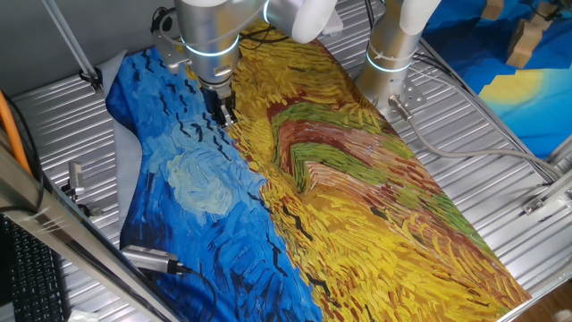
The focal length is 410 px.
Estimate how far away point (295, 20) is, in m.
0.66
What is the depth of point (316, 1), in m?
0.64
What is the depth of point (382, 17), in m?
1.01
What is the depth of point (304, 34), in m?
0.67
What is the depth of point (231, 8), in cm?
63.5
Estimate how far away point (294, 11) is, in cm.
65.0
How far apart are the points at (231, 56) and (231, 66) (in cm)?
2.7
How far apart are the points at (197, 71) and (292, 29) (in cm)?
19.9
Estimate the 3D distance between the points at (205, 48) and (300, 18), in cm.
16.7
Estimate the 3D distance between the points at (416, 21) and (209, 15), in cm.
54.1
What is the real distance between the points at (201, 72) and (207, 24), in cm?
13.0
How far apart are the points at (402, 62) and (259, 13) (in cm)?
52.7
